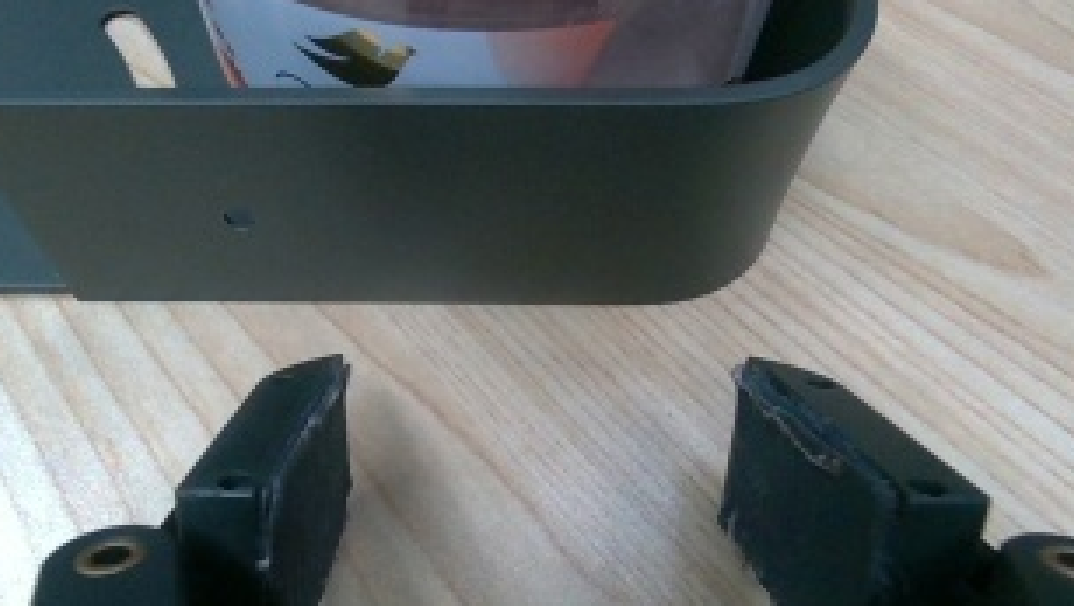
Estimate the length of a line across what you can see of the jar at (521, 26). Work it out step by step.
Physical size ≈ 7.6 cm
Opposite edges: (211, 26), (760, 26)
Size in pixels = 760 - 211 = 549 px
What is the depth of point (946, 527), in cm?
6.3
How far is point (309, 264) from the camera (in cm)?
11.8
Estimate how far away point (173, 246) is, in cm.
11.5
